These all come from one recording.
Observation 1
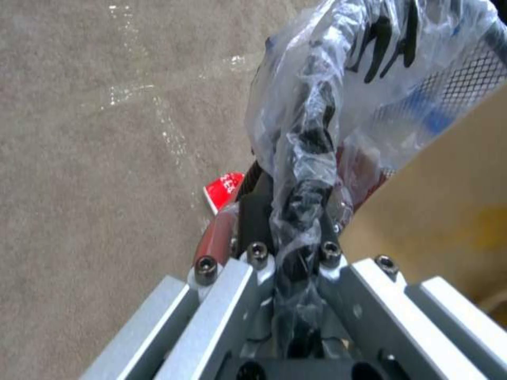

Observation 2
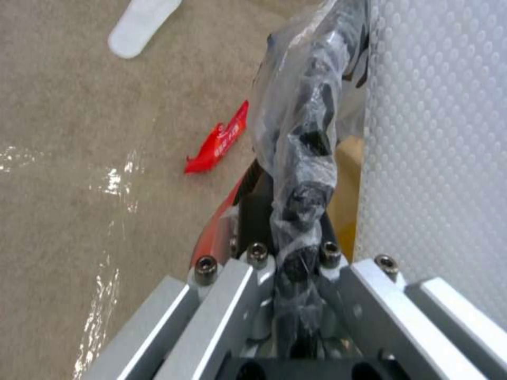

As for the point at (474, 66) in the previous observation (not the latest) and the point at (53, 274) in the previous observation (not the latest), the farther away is the point at (53, 274) in the previous observation (not the latest).
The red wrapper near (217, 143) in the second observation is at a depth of 58.4 centimetres.
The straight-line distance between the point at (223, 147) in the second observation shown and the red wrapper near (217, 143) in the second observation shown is 1.9 centimetres.
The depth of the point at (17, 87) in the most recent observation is 53.3 centimetres.
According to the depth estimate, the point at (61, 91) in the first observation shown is 49.2 centimetres from the camera.
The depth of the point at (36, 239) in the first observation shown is 40.3 centimetres.
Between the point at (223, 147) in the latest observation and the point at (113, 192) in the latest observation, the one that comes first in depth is the point at (113, 192) in the latest observation.
